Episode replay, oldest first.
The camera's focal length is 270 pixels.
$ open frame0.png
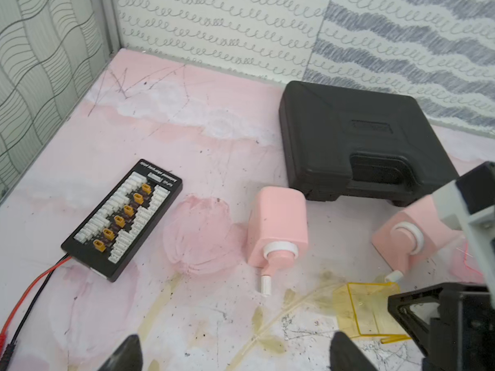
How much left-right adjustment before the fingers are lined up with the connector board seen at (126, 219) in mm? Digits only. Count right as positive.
-130

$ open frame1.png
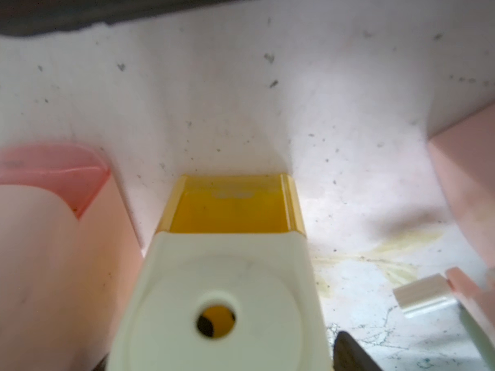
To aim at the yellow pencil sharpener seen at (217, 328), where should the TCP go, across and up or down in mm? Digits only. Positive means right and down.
-4, -33

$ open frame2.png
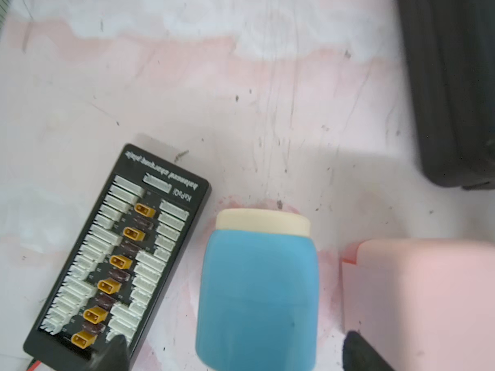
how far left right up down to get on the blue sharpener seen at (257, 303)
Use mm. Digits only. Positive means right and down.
+8, -1

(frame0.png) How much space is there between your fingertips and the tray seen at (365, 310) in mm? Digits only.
284

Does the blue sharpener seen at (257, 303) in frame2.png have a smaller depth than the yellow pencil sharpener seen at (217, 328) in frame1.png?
No

